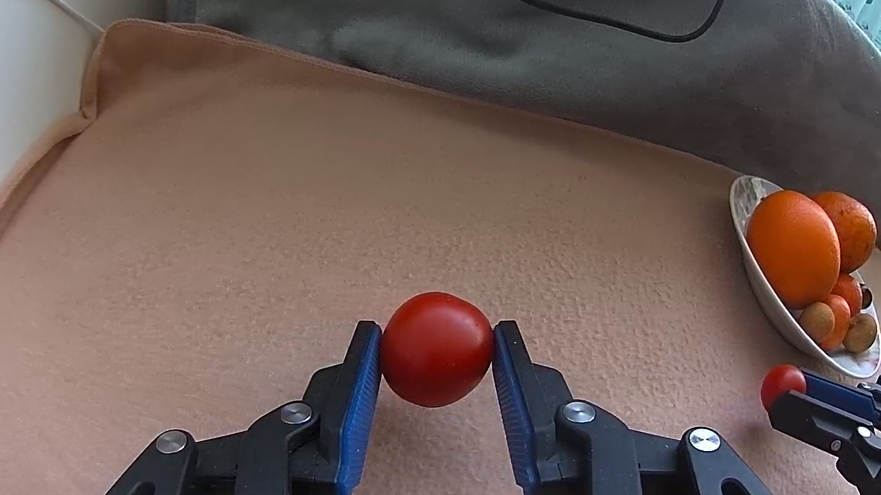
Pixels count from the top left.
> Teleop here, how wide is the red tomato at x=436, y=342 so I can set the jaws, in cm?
That'd be about 3.0cm.
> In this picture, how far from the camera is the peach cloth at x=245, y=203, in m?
It's roughly 0.174m from the lens.
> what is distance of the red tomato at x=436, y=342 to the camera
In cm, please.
I'd estimate 10.7cm.
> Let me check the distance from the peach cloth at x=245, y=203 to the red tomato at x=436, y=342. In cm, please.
They're about 11.5cm apart.
